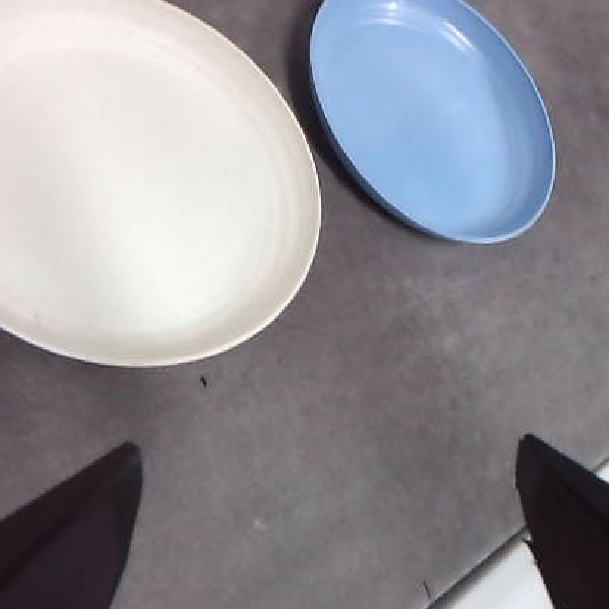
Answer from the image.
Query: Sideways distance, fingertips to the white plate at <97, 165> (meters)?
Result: 0.118 to the left
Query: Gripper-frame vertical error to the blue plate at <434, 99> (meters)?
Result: 0.037 up
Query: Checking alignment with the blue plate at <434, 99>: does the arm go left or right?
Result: right
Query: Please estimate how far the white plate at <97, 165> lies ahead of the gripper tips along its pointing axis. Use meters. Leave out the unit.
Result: 0.232
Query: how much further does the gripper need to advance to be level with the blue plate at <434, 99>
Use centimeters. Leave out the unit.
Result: 39.1
